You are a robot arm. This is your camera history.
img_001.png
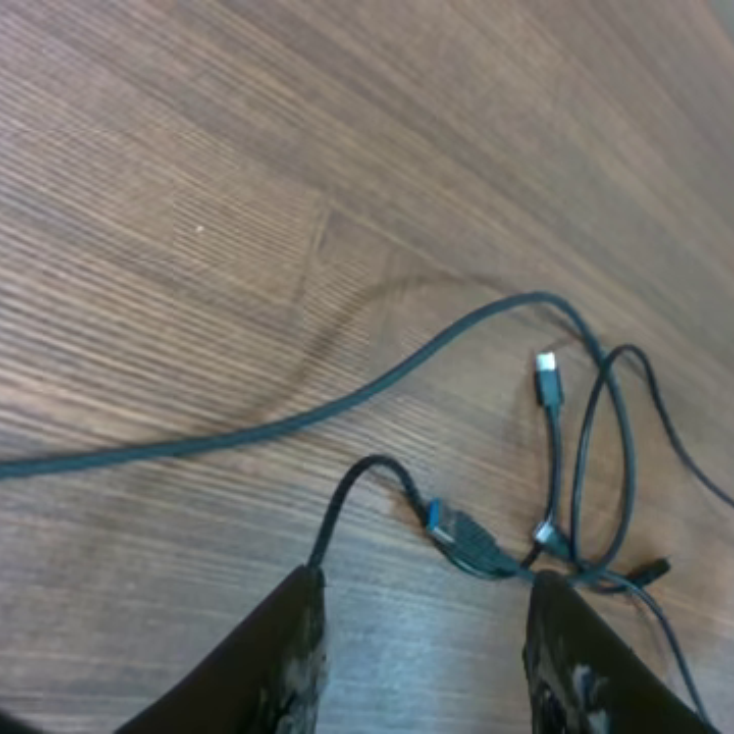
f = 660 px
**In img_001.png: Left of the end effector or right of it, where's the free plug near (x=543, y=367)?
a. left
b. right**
b

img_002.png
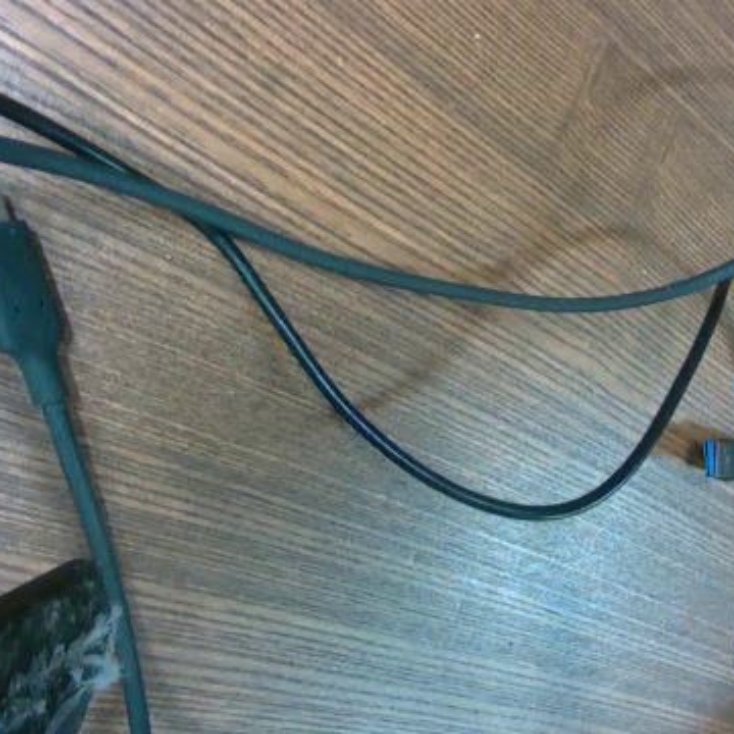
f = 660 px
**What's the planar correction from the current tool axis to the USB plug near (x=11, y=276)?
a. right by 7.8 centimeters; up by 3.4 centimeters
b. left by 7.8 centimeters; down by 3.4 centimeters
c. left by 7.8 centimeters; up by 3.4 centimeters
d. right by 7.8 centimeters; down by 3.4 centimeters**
c

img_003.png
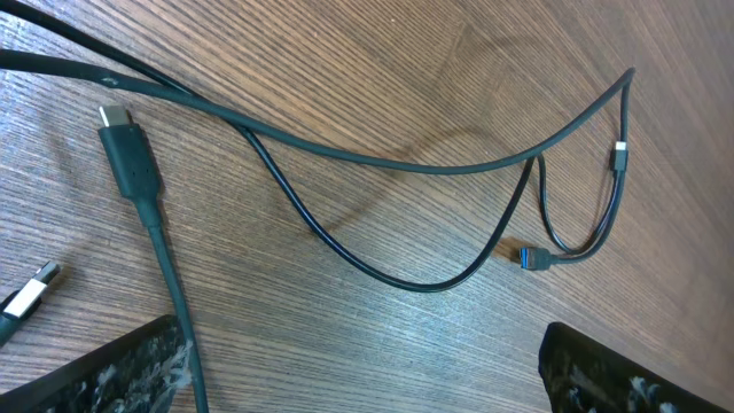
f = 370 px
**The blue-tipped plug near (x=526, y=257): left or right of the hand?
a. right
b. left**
a

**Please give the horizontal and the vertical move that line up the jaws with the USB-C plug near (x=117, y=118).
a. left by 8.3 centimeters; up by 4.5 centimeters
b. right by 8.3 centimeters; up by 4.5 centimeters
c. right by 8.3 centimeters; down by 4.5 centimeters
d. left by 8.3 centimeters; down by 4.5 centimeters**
a

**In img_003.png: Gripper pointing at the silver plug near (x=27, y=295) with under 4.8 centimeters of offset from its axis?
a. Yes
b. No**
b

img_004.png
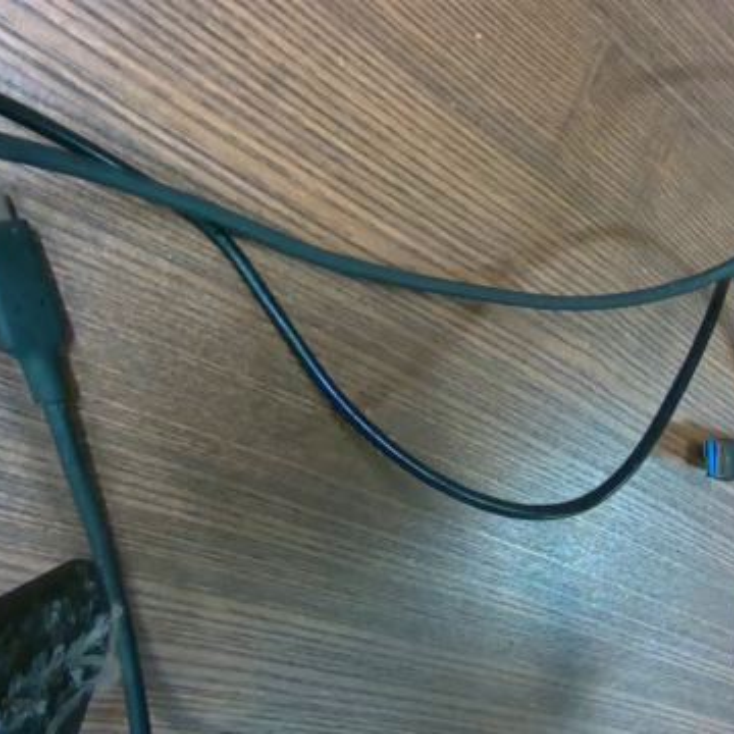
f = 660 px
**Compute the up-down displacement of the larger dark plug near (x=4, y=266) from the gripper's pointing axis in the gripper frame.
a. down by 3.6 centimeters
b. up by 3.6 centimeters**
b

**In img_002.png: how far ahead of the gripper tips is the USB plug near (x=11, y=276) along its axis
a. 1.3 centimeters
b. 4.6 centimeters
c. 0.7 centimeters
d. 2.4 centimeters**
b

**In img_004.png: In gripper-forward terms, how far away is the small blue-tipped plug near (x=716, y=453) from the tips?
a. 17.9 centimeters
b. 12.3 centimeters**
b

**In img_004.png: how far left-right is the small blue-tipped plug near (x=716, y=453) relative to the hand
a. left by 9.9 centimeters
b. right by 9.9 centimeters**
b

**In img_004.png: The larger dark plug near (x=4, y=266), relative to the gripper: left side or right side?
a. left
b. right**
a

